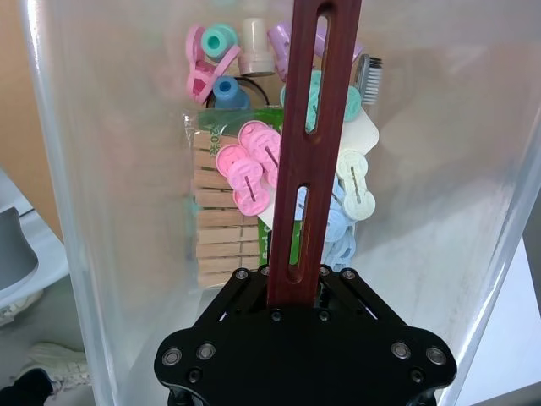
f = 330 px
<question>What depth does the camera see the spot at (514, 295) at, in inches?</question>
<answer>15.9in</answer>
<question>how far between the spot at (60, 357) and the spot at (321, 394)
I need it in inches.</question>
<answer>50.3in</answer>
<question>Let me know the depth of the spot at (360, 356). I need it in inches.</question>
<answer>4.2in</answer>
<question>How far is the spot at (60, 357) from where the picture was taken, in inches?</question>
<answer>42.2in</answer>
<question>Along the viewing direction, how far away is the spot at (321, 394), in inches?</question>
<answer>3.8in</answer>
